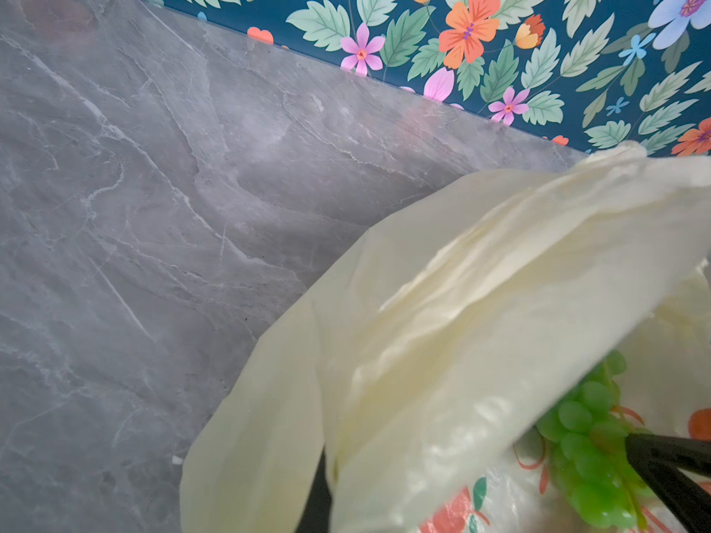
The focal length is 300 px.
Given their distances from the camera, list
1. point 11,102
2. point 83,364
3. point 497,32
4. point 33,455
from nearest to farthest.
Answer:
point 33,455 → point 83,364 → point 11,102 → point 497,32

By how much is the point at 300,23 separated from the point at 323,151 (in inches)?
7.56

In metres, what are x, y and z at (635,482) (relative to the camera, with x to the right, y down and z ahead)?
(0.157, 0.113, 0.170)

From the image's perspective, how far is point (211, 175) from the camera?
24.9 centimetres

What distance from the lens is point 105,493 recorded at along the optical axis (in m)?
0.145

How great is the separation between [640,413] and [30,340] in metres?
0.390

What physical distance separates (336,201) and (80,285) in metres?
0.194

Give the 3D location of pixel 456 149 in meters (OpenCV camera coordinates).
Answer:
(0.129, -0.140, 0.387)

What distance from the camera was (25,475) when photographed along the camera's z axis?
13.9 centimetres

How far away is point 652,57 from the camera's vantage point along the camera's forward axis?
42.7cm

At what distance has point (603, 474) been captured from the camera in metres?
0.176

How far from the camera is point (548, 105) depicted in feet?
1.563

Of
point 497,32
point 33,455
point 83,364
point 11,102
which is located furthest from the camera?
point 497,32

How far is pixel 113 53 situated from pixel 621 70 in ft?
2.079

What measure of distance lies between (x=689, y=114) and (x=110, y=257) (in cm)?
80.5

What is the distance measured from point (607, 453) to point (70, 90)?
0.461m

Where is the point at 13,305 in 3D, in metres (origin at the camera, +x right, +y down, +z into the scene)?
(-0.196, 0.021, 0.166)

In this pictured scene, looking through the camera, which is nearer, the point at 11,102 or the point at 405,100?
the point at 11,102

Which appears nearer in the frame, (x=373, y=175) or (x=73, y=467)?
(x=73, y=467)

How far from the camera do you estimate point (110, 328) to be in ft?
0.580

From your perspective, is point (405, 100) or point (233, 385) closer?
point (233, 385)

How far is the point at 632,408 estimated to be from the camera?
0.709ft

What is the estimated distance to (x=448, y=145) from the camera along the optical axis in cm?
38.6
